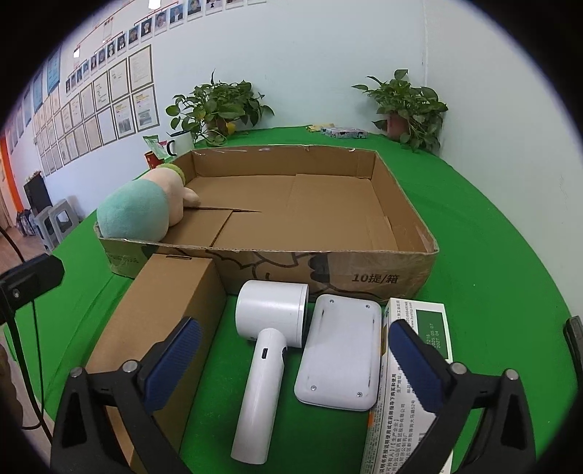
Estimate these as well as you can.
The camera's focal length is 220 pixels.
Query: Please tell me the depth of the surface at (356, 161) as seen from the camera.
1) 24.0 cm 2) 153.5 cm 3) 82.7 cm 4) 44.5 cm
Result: 4
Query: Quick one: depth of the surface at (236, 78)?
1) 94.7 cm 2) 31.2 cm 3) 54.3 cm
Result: 1
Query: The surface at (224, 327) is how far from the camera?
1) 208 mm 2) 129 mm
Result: 1
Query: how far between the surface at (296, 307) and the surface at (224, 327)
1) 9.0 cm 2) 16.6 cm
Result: 1
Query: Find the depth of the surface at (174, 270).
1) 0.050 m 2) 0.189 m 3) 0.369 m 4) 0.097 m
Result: 2
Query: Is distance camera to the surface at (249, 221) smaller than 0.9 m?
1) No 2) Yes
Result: 2
